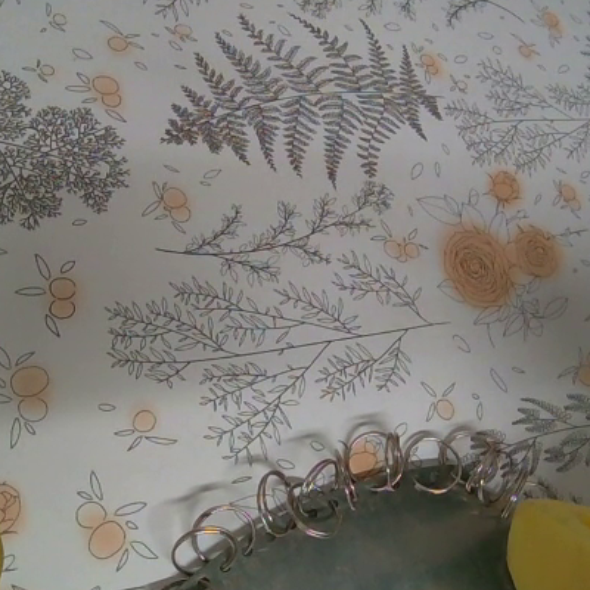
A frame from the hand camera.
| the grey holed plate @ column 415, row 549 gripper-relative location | 0.066 m right, 0.111 m down, 0.096 m forward. |
